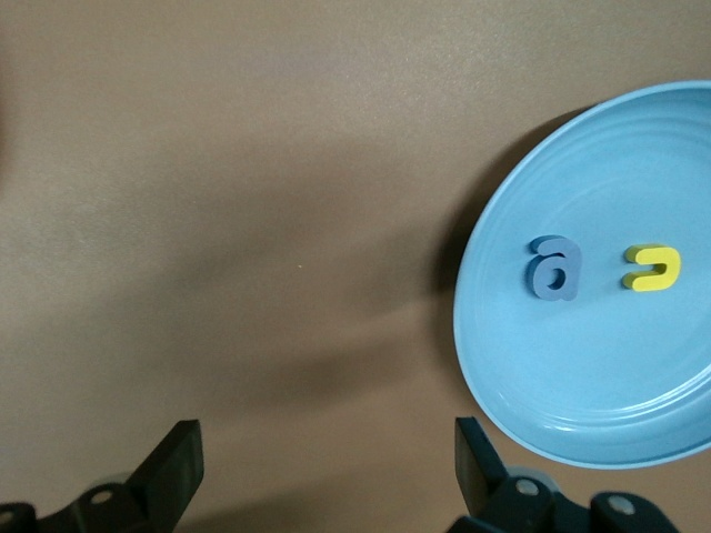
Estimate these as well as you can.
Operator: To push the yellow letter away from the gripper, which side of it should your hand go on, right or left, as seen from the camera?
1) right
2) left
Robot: 2
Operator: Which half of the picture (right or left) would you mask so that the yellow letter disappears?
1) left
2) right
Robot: 2
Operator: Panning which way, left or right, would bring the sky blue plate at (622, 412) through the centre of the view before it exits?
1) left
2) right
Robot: 2
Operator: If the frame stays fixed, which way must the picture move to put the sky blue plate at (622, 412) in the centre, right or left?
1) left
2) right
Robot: 1
